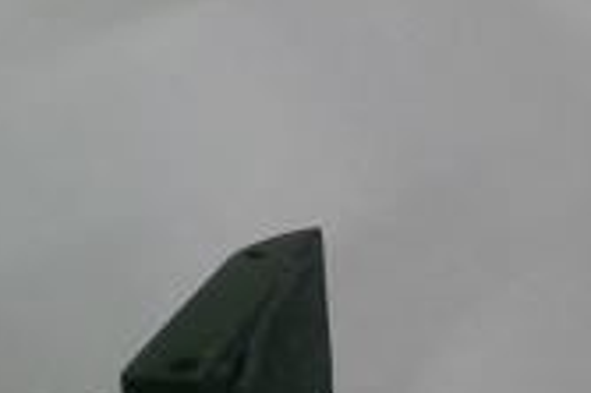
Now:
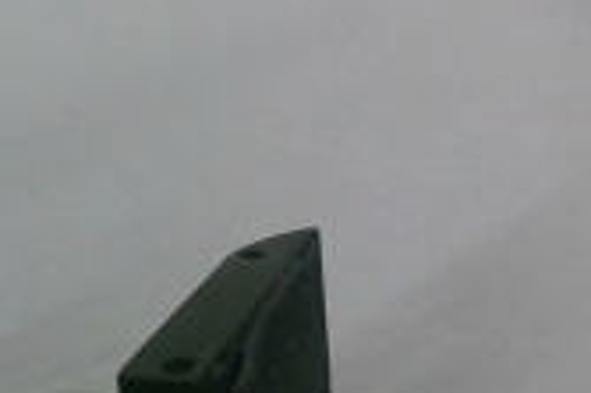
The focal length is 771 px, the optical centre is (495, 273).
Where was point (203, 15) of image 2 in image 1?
out of view
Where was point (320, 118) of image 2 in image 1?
out of view
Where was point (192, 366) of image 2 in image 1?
on the gripper
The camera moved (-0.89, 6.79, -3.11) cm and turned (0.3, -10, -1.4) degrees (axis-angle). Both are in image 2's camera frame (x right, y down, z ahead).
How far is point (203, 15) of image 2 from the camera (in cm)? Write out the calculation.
Match in image 1: out of view, so can't triangulate
Depth: about 17.7 cm
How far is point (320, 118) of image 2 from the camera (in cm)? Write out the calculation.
Match in image 1: out of view, so can't triangulate
Depth: about 17.4 cm
